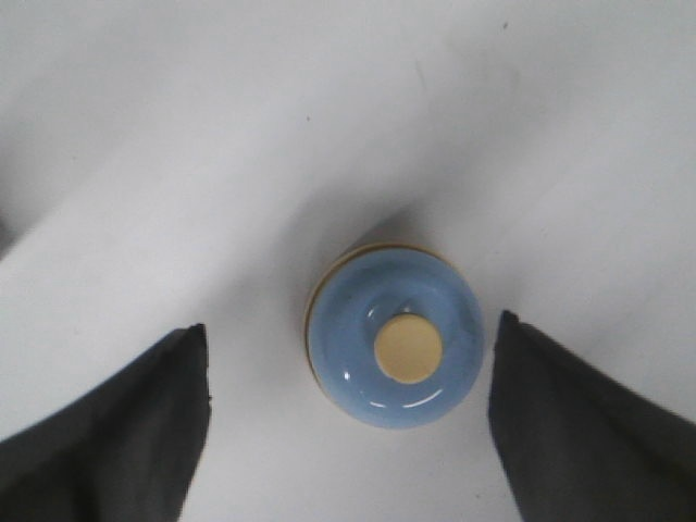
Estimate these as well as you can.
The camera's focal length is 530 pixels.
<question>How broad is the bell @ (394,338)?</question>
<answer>roughly 5.6 centimetres</answer>
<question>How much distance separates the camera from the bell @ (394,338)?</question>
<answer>Looks like 15.8 centimetres.</answer>
